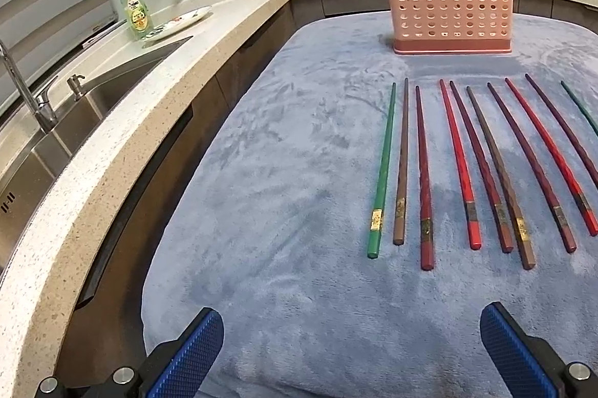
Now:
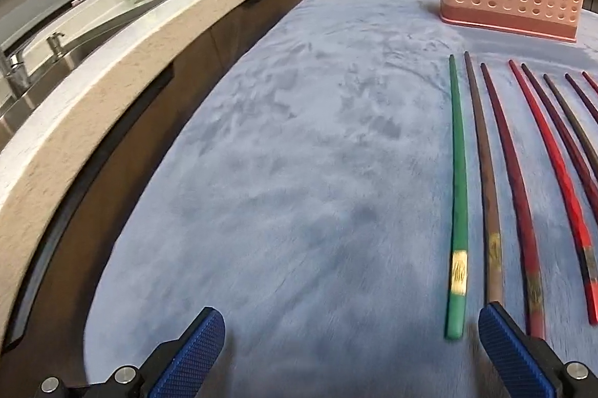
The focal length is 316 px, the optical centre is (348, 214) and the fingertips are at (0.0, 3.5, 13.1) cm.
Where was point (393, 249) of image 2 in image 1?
[339, 212]
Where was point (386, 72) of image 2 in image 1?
[345, 103]
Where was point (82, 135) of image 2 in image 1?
[135, 159]
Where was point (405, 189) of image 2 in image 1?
[349, 178]
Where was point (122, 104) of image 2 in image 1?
[159, 137]
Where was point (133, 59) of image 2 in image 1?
[164, 104]
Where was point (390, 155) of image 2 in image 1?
[341, 159]
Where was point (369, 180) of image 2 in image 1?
[327, 175]
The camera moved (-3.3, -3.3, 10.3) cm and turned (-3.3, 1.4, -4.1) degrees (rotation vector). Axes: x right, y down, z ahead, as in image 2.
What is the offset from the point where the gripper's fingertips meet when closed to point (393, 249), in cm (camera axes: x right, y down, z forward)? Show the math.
In image 1: (339, 212)
Lens distortion: small
Corrected for the turn = (339, 212) rotated by (3.3, -1.4, 4.1) degrees = (332, 193)
Parallax in x = 332 - 393 = -61 px
Pixels from centre = 332 - 348 = -16 px
Depth = (focal length * move right - pixels from centre * move ahead) / parallax = (316 * (-3.3) - (-16) * 10.3) / (-61) = (-1042.8 - (-164.8)) / (-61) = -878 / (-61) = 14.4 cm
Right of the camera = (x - centre x) * depth / focal length = (393 - 348) * 14.4 / 316 = 2.1 cm
Down from the camera = (y - centre y) * depth / focal length = (249 - 214) * 14.4 / 316 = 1.6 cm
Offset = (right, down, depth) - fingertips = (2.1, 1.6, 14.4) - (0.0, 3.5, 13.1) = (2.1, -1.9, 1.3) cm
Between the fingers? no
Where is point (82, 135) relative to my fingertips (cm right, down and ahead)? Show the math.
In image 1: (135, 159)
Lens distortion: too large to triangulate
Estimated depth ≈ 16.4 cm
Right of the camera ≈ -19.5 cm
Down from the camera ≈ -5.8 cm
Offset = (right, down, depth) - fingertips = (-19.5, -5.8, 16.4) - (0.0, 3.5, 13.1) = (-19.5, -9.3, 3.3) cm
Between the fingers? no
